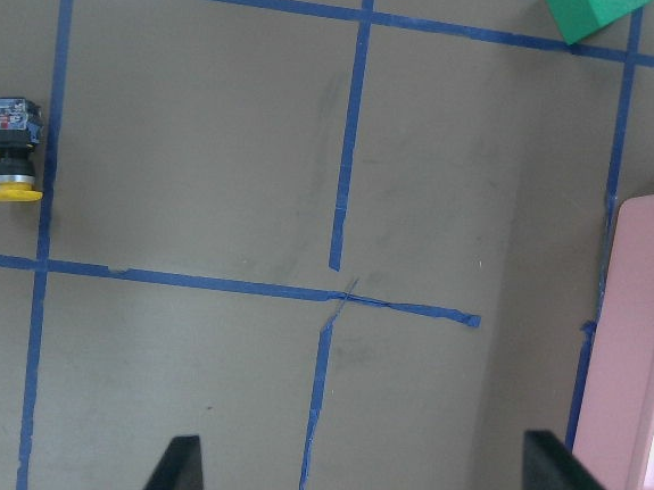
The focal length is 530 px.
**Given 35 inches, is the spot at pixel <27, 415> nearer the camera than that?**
yes

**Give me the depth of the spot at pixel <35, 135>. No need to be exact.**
approximately 16 inches

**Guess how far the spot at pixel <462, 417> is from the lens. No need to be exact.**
approximately 19 inches

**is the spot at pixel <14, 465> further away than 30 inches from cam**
no

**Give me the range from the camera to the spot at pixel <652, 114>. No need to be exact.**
approximately 18 inches

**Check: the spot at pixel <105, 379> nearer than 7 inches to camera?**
no

